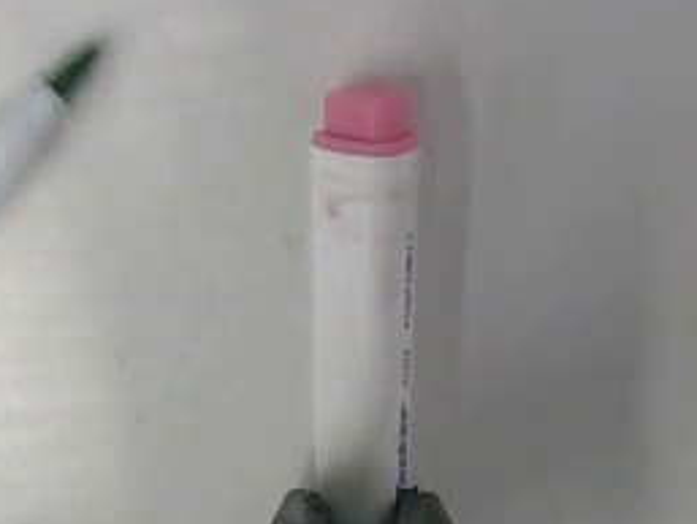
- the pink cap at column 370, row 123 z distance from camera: 12.3 centimetres
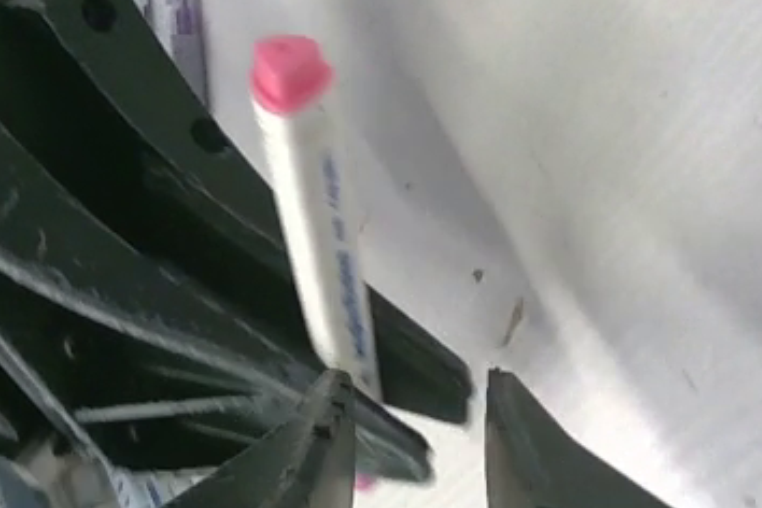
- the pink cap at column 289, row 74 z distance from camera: 12.2 centimetres
